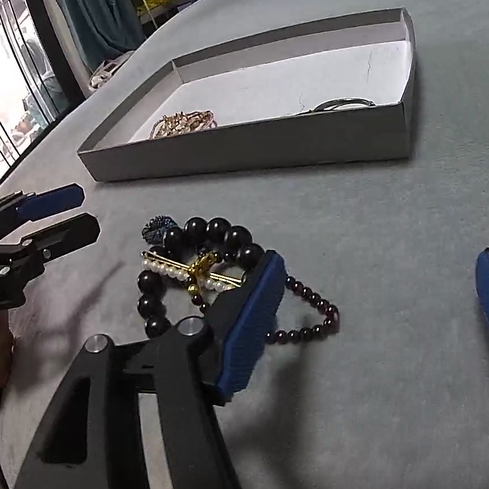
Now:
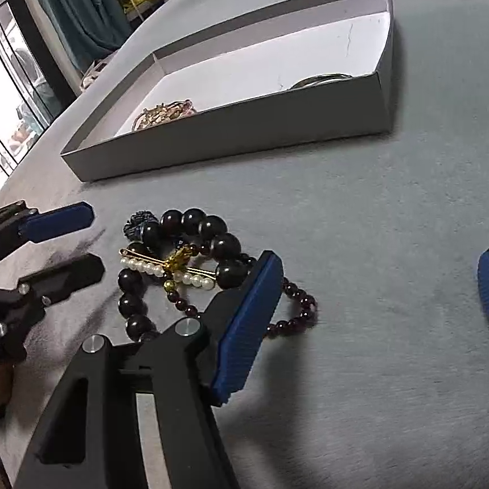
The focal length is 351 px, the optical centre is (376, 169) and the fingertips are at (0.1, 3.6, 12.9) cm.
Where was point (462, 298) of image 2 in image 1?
[473, 312]
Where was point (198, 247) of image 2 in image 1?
[222, 255]
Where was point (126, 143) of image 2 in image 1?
[144, 148]
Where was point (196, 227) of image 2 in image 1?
[221, 236]
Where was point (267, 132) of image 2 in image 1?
[290, 150]
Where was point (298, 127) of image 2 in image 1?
[320, 147]
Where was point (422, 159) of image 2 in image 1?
[439, 186]
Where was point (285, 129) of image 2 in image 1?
[308, 149]
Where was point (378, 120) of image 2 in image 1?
[399, 147]
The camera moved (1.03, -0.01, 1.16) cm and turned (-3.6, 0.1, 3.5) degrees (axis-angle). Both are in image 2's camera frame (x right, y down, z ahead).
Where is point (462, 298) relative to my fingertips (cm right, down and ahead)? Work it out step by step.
In image 1: (473, 312)
Lens distortion: too large to triangulate
Depth: about 11.7 cm
Right of the camera: about 3.1 cm
Down from the camera: about 4.6 cm
From the fingertips = (right, down, depth) - fingertips = (3.1, 4.6, 11.7) - (0.1, 3.6, 12.9) = (3.0, 1.0, -1.2) cm
Between the fingers? maybe
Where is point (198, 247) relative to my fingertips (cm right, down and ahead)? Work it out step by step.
In image 1: (222, 255)
Lens distortion: too large to triangulate
Depth: about 15.1 cm
Right of the camera: about -8.6 cm
Down from the camera: about 3.8 cm
From the fingertips = (right, down, depth) - fingertips = (-8.6, 3.8, 15.1) - (0.1, 3.6, 12.9) = (-8.7, 0.2, 2.2) cm
Between the fingers? no
